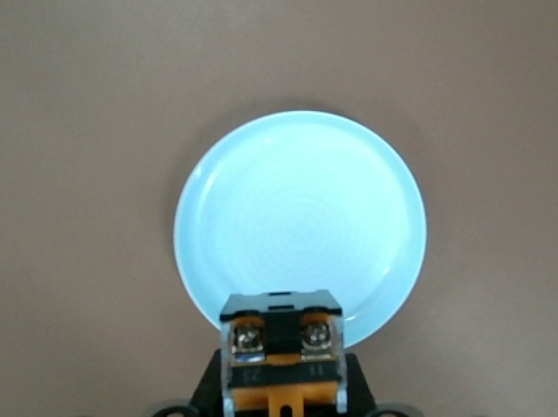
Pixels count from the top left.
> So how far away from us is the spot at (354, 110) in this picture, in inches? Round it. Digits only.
15
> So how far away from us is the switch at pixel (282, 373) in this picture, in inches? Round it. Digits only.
5
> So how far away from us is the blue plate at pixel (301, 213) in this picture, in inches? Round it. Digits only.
15
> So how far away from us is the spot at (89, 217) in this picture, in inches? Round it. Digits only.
15
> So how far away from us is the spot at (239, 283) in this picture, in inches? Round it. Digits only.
15
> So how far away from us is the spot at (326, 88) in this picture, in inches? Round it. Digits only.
15
